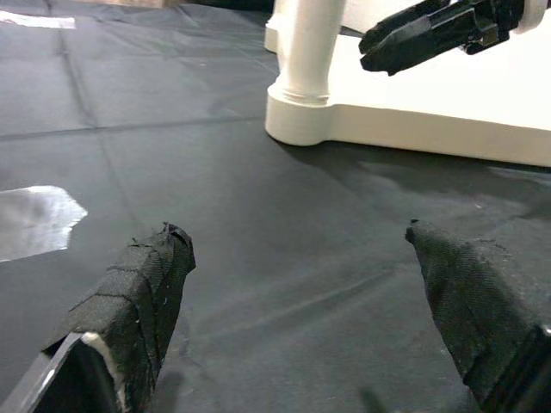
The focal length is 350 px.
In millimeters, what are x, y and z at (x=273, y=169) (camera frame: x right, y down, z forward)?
(-3, -25, 240)

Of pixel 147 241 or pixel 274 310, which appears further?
pixel 274 310

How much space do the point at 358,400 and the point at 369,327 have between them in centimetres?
3.2

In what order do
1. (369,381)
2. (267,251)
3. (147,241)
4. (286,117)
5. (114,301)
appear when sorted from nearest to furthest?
(114,301), (147,241), (369,381), (267,251), (286,117)

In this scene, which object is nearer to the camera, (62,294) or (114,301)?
(114,301)

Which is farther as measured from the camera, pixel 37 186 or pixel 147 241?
pixel 37 186

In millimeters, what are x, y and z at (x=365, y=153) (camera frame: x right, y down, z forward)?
(73, -43, 289)

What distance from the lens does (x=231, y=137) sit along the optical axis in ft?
0.883

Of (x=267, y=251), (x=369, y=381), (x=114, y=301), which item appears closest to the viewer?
(x=114, y=301)

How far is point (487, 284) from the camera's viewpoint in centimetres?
7.1

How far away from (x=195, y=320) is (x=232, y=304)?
16 millimetres

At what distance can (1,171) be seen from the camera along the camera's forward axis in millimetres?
189

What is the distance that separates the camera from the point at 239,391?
11.8 cm

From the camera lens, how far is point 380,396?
12.5 cm

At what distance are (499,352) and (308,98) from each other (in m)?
0.228

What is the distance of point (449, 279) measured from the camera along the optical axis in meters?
0.084

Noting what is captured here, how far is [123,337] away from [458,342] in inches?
2.88

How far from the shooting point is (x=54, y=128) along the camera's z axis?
0.239 metres

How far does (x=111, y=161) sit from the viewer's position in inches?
8.45

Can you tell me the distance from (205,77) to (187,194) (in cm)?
23.1

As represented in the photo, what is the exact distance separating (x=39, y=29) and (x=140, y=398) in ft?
1.772

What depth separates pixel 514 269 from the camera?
6.9 cm

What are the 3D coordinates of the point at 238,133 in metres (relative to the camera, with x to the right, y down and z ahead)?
(-0.031, -0.057, 0.277)
